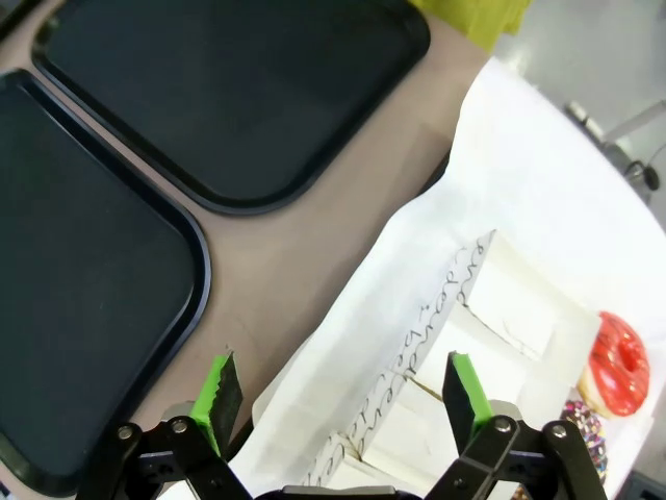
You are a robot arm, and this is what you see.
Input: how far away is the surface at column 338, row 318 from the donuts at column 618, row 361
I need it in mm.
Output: Close to 227 mm.
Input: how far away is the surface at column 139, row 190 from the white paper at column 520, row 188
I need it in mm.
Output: Close to 283 mm.
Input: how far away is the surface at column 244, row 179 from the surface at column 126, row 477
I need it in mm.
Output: Close to 221 mm.
